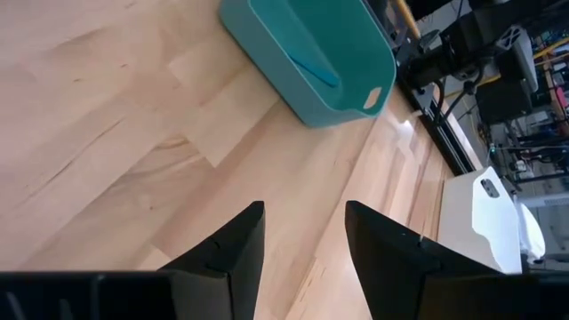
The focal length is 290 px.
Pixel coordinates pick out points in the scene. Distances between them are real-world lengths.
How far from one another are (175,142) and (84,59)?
0.279 ft

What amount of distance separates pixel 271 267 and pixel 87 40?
0.768 feet

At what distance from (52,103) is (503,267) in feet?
2.181

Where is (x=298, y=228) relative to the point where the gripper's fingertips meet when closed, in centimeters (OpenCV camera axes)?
(0.6, 5.0, 18.7)

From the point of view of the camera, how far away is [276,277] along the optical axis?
0.264m

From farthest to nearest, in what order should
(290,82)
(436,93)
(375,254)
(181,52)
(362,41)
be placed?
(436,93), (362,41), (290,82), (181,52), (375,254)

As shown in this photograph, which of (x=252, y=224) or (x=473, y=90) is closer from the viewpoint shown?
(x=252, y=224)

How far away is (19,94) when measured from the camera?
0.175 meters

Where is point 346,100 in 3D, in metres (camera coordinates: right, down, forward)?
(0.087, -0.083, 0.390)

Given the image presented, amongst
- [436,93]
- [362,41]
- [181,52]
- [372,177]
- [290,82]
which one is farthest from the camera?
[436,93]

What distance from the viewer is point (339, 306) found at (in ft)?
1.008

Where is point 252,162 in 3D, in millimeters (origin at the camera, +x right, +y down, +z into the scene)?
(-29, 0, 278)

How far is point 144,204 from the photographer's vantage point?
206 millimetres

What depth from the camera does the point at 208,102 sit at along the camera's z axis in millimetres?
263

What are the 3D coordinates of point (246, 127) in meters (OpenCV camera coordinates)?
(-0.035, -0.034, 0.284)

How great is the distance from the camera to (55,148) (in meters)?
0.180

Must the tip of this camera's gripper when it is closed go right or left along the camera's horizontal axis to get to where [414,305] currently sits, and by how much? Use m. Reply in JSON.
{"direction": "right", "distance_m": 0.019}

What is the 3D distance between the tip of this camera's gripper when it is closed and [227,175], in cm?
15.9

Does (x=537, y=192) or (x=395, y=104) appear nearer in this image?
(x=395, y=104)

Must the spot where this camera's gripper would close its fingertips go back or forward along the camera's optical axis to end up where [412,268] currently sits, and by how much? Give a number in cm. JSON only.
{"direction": "back", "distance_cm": 4.5}

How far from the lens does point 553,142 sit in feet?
12.019

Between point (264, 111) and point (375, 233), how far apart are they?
0.786ft

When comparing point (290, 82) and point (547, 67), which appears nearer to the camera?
point (290, 82)

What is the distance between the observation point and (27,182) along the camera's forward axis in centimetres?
16.7

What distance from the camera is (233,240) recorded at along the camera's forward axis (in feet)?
0.235

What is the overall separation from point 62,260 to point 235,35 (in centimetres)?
24.2

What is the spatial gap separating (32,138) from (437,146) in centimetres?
64.0
